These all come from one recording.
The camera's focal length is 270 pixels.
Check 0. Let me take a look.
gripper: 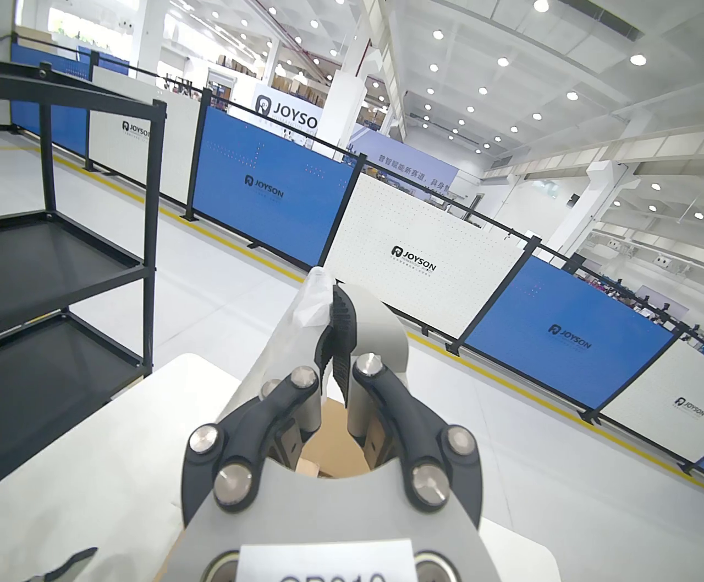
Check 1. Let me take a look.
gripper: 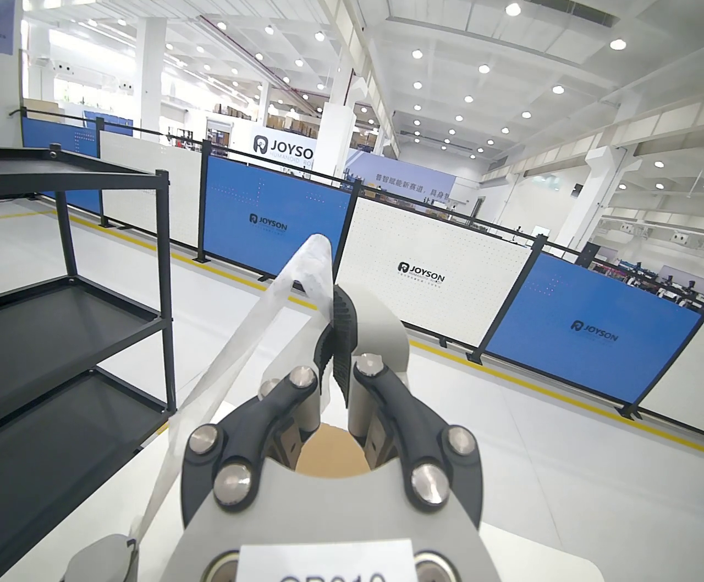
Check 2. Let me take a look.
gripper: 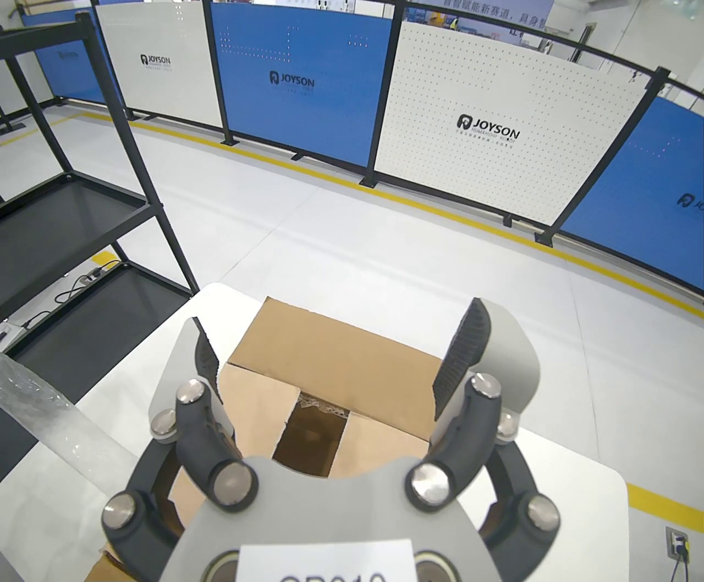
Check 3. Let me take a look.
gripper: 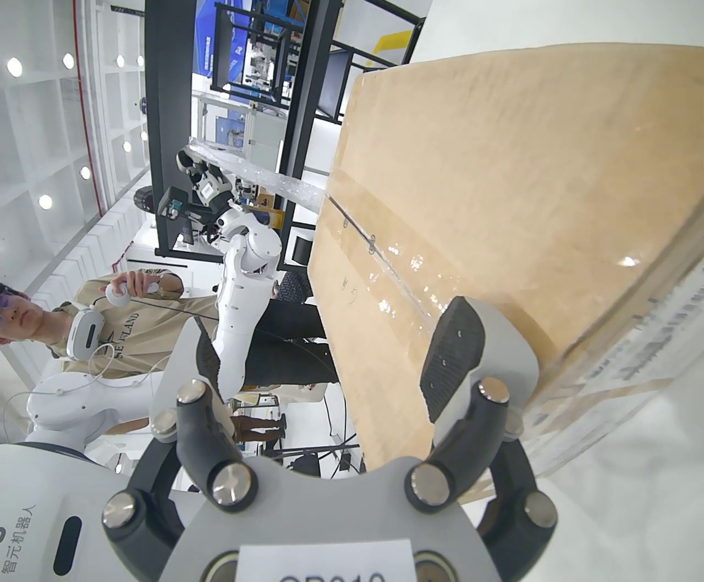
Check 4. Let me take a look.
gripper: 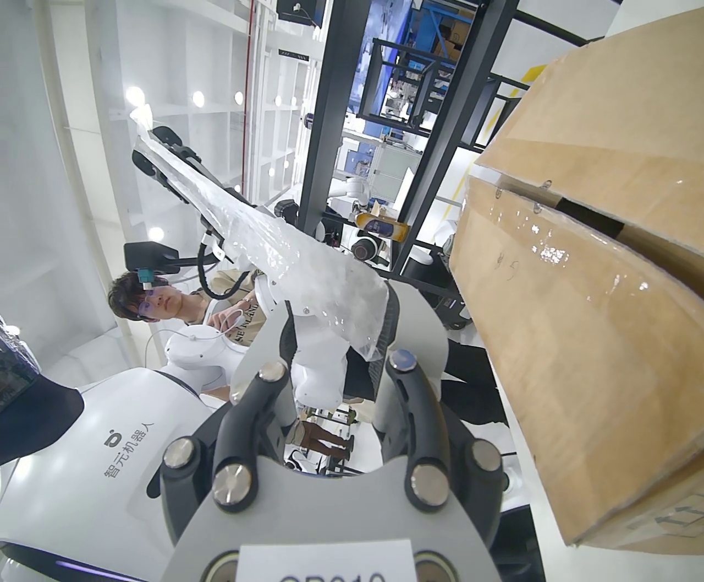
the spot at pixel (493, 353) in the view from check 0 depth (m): 2.41
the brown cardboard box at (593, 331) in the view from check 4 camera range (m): 0.12
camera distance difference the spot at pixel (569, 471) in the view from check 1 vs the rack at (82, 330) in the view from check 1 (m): 0.95
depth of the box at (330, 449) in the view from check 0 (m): 0.40
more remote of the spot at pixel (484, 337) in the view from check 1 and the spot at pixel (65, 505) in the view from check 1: spot at pixel (484, 337) in the view from check 1
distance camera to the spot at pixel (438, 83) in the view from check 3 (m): 0.14
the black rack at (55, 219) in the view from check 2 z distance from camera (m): 0.57
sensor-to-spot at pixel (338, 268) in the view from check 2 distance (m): 1.54
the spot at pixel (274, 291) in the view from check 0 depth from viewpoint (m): 2.07
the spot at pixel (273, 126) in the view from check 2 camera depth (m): 2.25
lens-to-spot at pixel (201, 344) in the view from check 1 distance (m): 1.63
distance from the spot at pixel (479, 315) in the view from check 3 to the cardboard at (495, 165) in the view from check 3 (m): 0.07
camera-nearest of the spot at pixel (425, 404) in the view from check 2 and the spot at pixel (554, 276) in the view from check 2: spot at pixel (425, 404) in the view from check 2
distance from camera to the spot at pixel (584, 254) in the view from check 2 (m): 1.97
